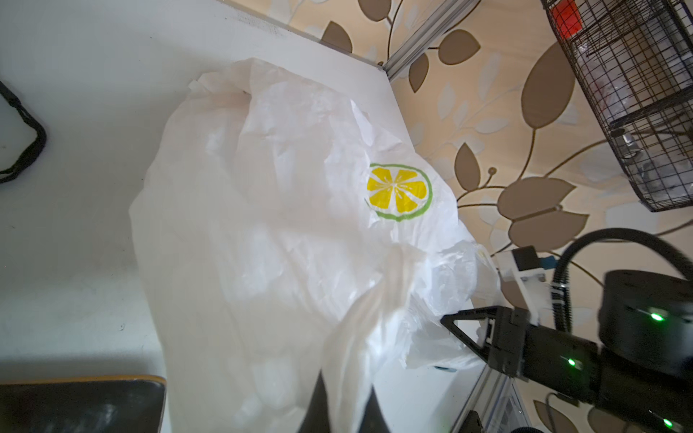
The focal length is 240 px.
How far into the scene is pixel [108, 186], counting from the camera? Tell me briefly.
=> From where the picture was taken, pixel [108, 186] is about 21.4 cm away.
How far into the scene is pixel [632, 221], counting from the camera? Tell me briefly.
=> From where the picture was taken, pixel [632, 221] is about 42.1 cm away.
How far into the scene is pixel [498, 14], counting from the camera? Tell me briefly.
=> From where the picture was taken, pixel [498, 14] is about 51.1 cm away.
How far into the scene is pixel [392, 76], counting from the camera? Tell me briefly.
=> From where the picture was taken, pixel [392, 76] is about 68.5 cm away.
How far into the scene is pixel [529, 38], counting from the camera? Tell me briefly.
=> From where the picture was taken, pixel [529, 38] is about 48.2 cm away.
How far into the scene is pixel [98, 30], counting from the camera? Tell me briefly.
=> From where the picture was taken, pixel [98, 30] is about 24.6 cm away.
